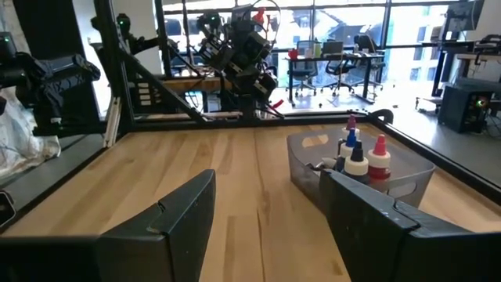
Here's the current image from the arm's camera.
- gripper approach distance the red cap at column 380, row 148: 0.201 m
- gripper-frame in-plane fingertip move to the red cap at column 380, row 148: right: 0.153 m, down: 0.065 m
